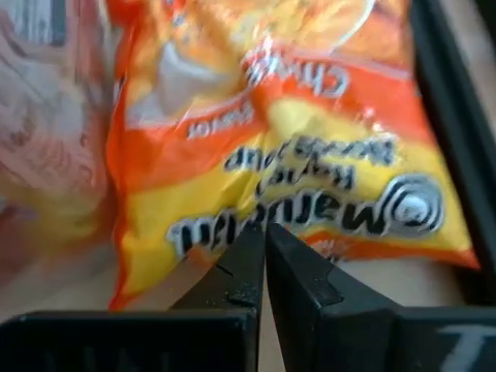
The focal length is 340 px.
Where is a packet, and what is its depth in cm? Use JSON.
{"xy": [271, 129], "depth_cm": 10.8}
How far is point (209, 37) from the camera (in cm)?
12.1
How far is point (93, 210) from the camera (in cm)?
12.2
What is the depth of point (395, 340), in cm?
3.7
